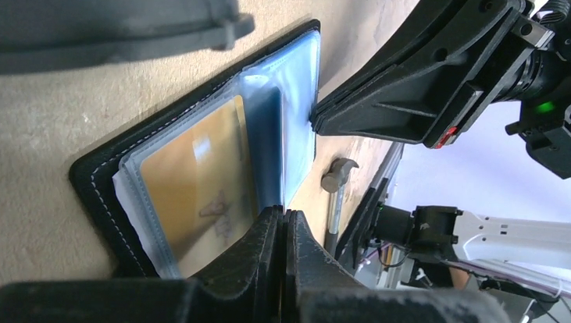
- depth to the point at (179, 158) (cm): 12.3
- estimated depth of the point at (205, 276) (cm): 7.6
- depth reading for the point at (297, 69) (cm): 18.5
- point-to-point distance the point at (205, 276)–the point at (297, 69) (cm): 13.5
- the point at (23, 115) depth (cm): 8.0
